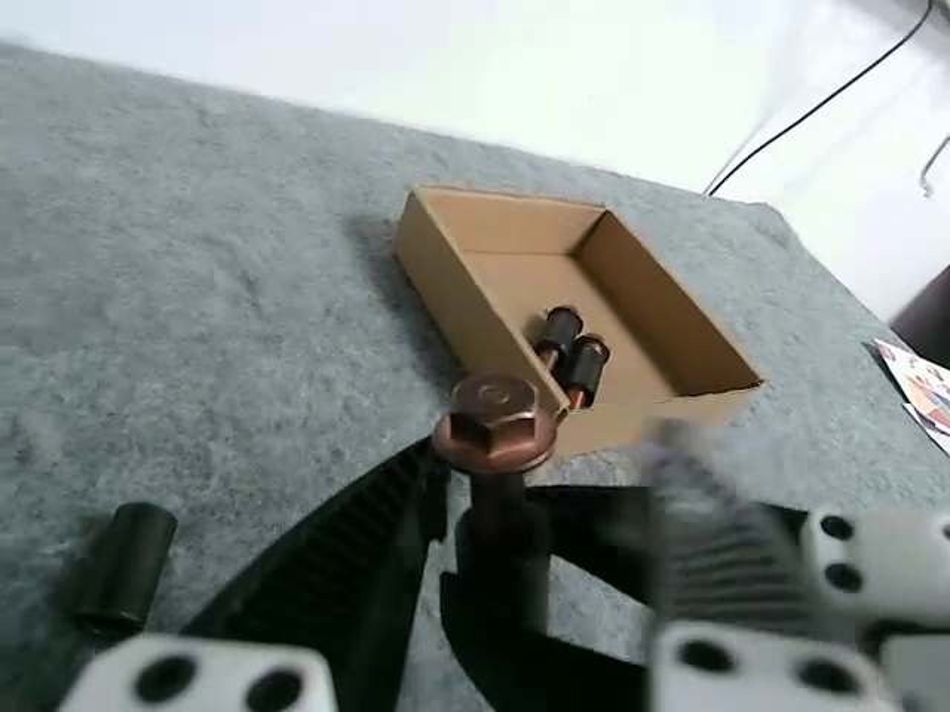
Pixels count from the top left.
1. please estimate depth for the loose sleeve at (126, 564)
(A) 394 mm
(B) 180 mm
B
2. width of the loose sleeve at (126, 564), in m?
0.018 m
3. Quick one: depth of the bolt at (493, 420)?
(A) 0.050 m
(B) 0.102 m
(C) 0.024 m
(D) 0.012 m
B
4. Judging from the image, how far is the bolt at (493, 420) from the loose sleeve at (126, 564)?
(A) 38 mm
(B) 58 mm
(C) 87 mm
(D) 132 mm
D
